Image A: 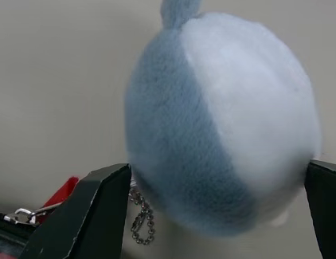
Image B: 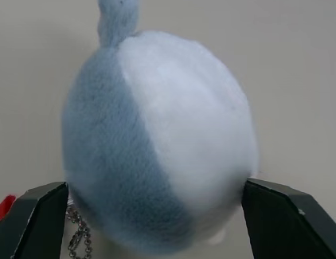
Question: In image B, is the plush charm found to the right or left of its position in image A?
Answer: left

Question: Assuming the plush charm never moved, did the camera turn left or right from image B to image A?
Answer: left

